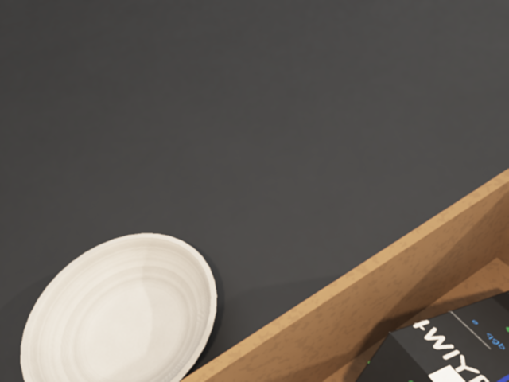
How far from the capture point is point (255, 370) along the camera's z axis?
16.9cm

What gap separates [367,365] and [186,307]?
5.07 inches

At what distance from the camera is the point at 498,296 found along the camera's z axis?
187 mm

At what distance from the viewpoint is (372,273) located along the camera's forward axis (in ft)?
0.57

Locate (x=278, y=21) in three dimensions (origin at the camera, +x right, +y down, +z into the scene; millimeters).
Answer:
(27, -186, 483)

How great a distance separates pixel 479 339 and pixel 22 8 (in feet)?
2.36

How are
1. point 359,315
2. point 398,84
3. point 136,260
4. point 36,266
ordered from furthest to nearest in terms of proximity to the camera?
point 398,84, point 36,266, point 136,260, point 359,315

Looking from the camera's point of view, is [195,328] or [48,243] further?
[48,243]

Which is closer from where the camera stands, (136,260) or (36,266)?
(136,260)

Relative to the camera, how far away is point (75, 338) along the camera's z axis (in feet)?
0.83

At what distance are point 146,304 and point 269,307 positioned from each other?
0.07 meters

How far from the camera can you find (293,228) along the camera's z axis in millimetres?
286

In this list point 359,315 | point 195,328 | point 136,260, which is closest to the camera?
point 359,315

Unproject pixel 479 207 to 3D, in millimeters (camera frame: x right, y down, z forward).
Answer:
(97, 7, 189)

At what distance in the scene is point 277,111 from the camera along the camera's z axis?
373 millimetres

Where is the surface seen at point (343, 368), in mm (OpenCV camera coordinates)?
(44, 88, 218)

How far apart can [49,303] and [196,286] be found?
0.279ft

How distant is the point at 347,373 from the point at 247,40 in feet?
1.17

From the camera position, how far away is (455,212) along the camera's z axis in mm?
183

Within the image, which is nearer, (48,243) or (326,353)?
(326,353)

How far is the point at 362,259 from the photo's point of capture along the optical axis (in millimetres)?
262

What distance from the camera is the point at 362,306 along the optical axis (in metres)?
0.19
